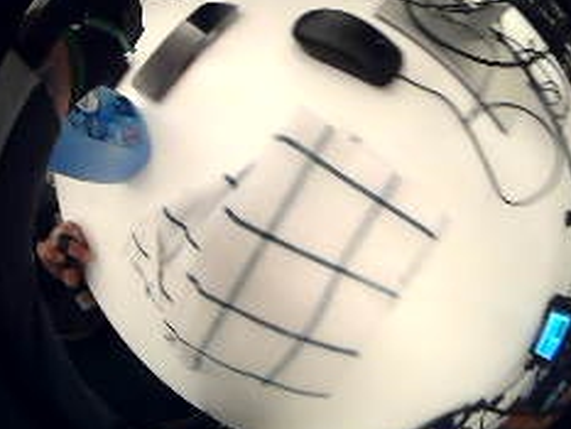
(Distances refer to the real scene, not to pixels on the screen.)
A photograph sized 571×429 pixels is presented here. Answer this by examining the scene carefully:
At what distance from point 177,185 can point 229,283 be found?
9.2 centimetres

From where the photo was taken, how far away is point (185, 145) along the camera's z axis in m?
0.149

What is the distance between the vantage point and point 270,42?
0.145 m

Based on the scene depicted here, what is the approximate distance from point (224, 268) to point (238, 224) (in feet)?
0.113

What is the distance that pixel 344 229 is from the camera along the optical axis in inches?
5.13

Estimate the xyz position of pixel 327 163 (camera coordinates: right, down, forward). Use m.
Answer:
(0.031, -0.039, 0.135)

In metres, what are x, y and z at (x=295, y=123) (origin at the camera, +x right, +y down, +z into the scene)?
(0.007, -0.073, 0.138)

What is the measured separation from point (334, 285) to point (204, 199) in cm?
11.9

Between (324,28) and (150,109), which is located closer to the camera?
(324,28)

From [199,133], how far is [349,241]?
15.5cm

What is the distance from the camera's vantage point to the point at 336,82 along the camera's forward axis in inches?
5.36

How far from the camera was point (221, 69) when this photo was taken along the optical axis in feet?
0.492

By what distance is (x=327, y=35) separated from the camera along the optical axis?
0.357ft

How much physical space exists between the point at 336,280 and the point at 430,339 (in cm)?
12.4

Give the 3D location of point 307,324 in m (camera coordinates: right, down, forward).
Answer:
(0.015, 0.084, 0.130)

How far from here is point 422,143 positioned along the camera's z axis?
5.03 inches

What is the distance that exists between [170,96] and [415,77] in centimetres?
25.7

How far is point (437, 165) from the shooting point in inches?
4.98

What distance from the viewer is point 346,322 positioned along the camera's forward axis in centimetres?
12.9
